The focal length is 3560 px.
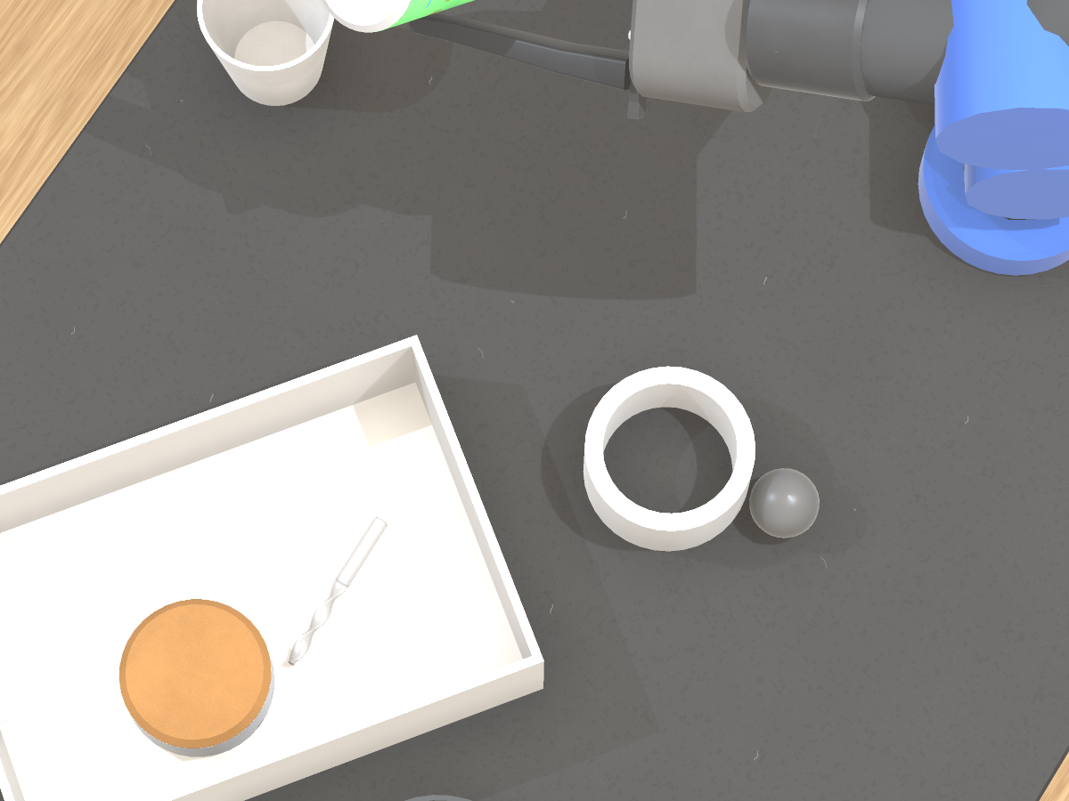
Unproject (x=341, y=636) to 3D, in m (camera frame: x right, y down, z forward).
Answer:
(-0.110, 0.134, 2.021)

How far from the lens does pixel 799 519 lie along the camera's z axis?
201.0 centimetres

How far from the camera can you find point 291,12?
2.11 metres

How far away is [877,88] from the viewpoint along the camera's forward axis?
1.69 metres

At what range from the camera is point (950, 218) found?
81.04 inches

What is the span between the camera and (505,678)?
195.0cm

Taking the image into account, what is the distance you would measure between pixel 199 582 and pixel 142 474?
70mm

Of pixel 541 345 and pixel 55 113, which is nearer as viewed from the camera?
pixel 541 345

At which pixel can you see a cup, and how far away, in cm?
[268,44], 212.0 cm

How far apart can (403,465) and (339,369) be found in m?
0.09

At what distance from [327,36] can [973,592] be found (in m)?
0.49

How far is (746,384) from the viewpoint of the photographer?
2066 mm

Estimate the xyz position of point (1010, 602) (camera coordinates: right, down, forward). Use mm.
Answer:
(272, 115, 2031)

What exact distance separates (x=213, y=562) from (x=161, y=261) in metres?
0.19

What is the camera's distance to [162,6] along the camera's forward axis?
300.4 centimetres

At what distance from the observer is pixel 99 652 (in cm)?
201.8
